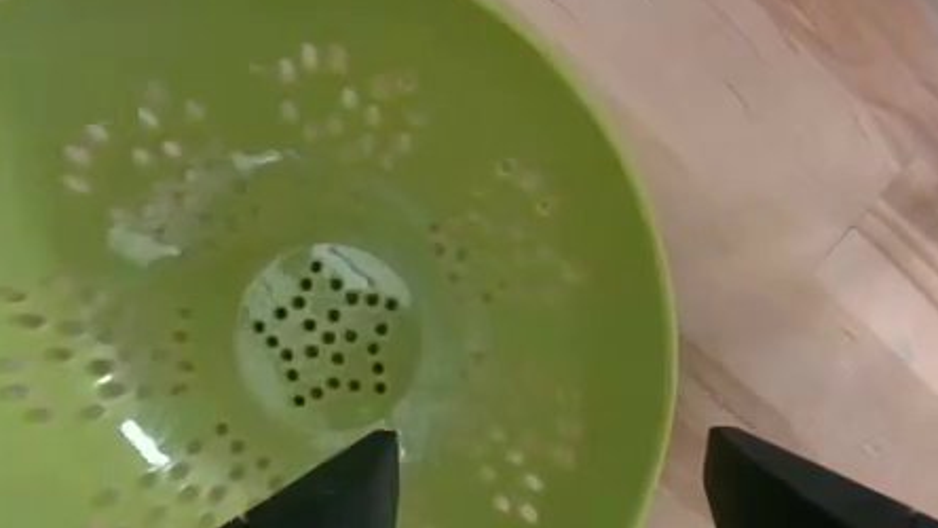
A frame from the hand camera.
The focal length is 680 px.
(1) sideways offset the green colander vs gripper
Solution: 7.7 cm left to line up with the green colander.
(2) How far away along the pointing direction is the green colander from the gripper fingertips?
Solution: 7.6 cm or so.
